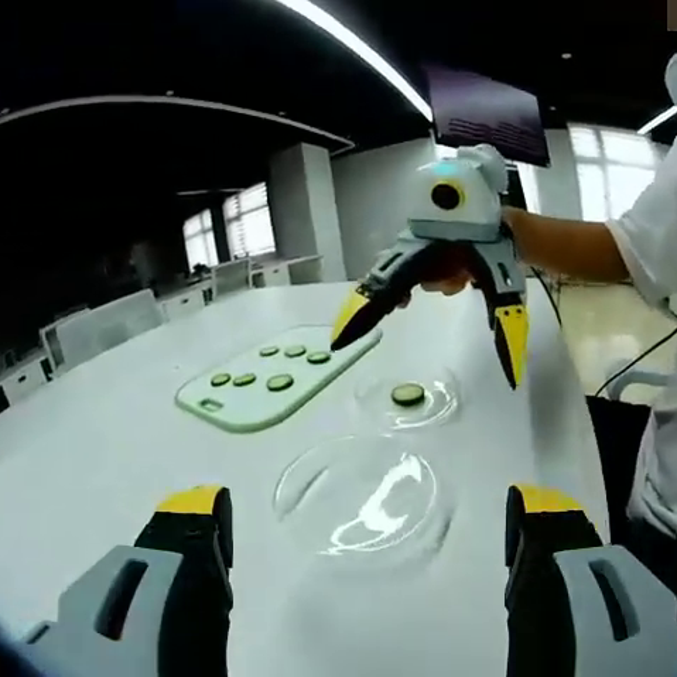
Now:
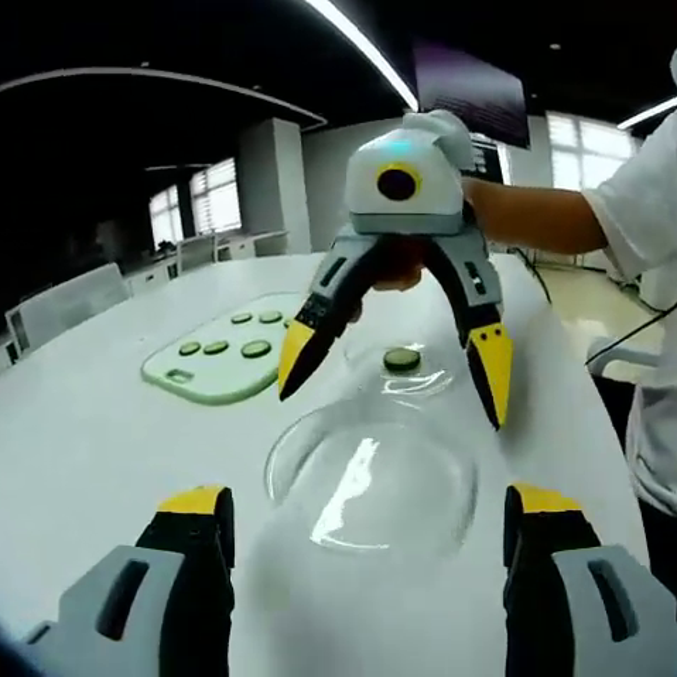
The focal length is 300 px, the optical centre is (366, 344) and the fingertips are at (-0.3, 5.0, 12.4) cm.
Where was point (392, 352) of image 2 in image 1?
[399, 388]
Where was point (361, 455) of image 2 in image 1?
[360, 481]
